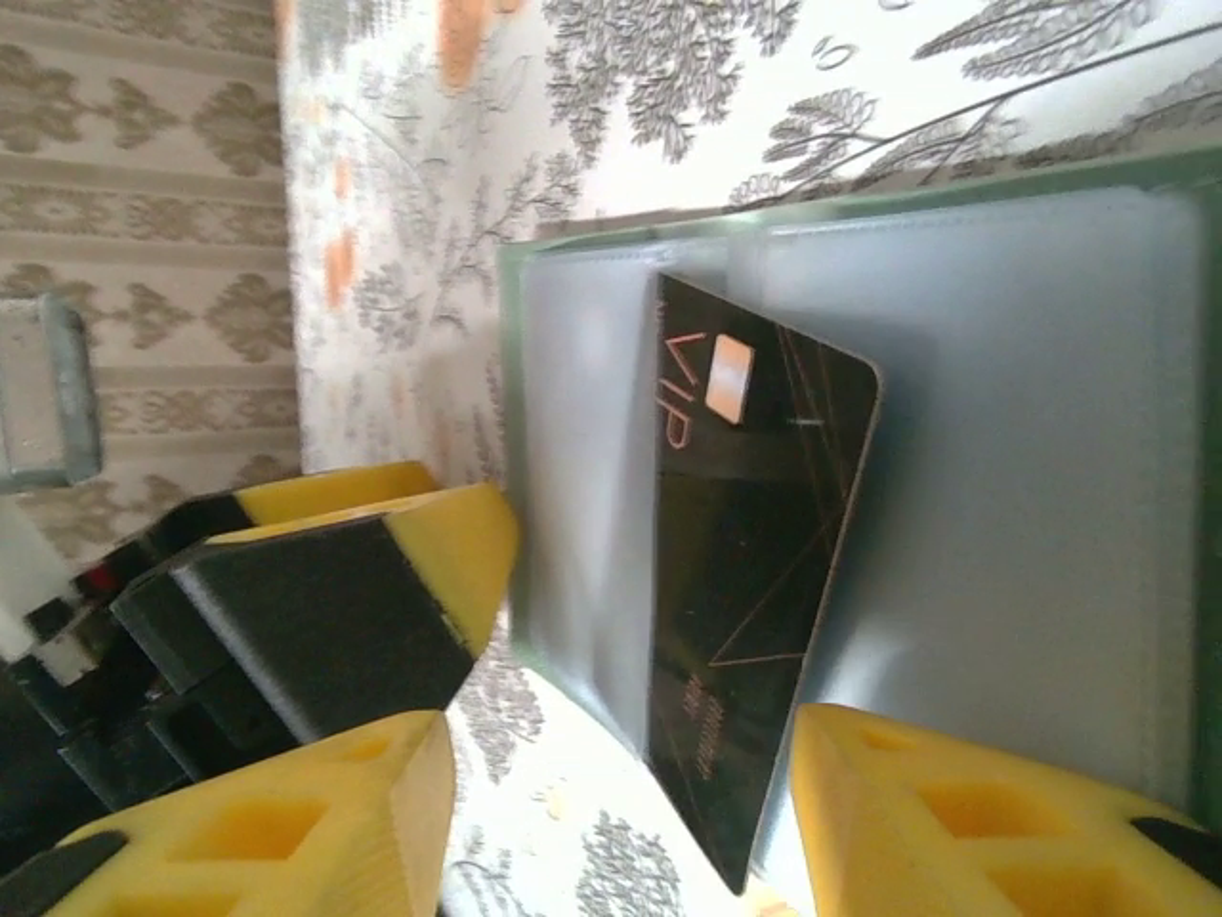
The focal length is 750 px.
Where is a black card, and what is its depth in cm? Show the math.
Pixel: (766, 409)
Edges: (758, 819), (769, 322)
Apparent span = sqrt((769 - 758)^2 + (819 - 322)^2) = 497 px
Real span: about 7.3 cm
Depth = focal length * real span / apparent span = 750 * 7.3 / 497 = 11.0 cm
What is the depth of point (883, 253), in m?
0.09
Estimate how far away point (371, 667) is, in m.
0.14
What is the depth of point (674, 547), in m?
0.13
